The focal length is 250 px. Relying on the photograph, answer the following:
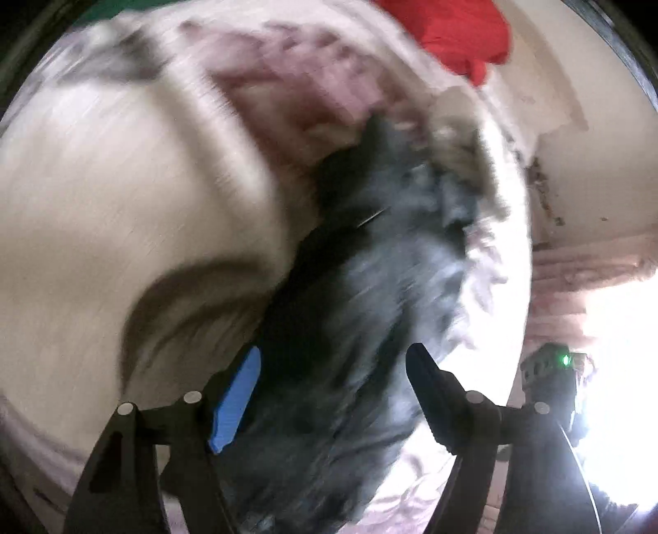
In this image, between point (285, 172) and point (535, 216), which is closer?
point (285, 172)

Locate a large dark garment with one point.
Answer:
(362, 287)

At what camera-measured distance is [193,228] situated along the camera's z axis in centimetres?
19.2

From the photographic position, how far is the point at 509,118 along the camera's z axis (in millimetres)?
728

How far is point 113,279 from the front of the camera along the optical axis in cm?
15.1

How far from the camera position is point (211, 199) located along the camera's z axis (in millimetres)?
199

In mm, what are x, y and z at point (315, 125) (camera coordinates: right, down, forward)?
(-17, -179, 272)

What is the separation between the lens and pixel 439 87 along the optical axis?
505 mm

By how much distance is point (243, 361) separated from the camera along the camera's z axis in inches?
3.80

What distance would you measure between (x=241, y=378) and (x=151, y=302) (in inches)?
5.48

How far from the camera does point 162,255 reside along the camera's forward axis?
177 millimetres

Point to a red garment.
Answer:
(460,32)

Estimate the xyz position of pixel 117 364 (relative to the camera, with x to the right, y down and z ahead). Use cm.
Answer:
(-17.5, 7.4, 14.8)

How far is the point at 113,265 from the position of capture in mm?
149

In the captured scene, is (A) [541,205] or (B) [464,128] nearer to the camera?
(B) [464,128]

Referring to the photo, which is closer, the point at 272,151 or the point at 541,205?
the point at 272,151

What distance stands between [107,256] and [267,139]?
19.0 centimetres

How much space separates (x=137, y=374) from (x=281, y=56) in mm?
399

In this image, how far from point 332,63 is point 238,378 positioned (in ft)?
1.39

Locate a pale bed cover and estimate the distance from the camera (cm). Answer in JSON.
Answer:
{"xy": [123, 197], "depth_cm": 14.6}
